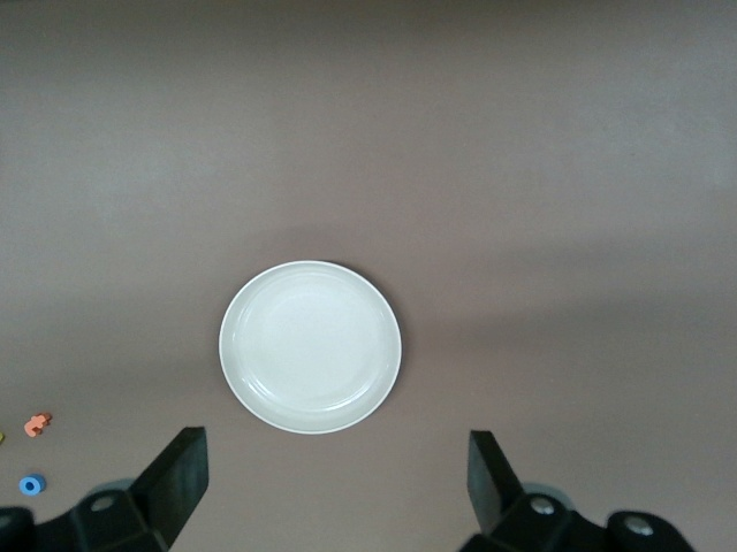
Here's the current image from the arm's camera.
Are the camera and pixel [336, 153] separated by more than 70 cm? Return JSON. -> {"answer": false}
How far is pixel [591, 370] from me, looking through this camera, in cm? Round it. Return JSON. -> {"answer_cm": 51}
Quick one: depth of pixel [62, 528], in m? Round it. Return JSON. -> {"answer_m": 0.10}
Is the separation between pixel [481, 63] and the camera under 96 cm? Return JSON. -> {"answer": true}
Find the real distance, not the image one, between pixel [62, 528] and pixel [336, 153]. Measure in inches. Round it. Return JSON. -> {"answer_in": 17}
